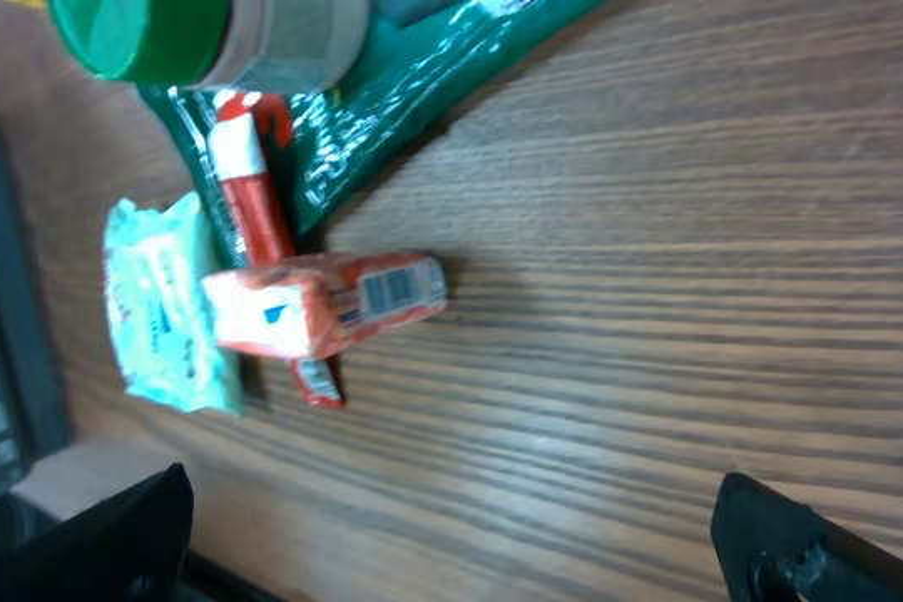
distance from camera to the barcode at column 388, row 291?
Estimated at 19.2 cm.
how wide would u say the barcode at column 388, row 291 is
My estimate is 1.4 cm.
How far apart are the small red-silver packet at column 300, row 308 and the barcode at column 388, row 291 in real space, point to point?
Estimated: 3.5 cm.
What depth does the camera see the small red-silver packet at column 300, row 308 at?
The small red-silver packet at column 300, row 308 sits about 16.7 cm away.
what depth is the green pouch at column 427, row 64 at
I'd say 18.6 cm.
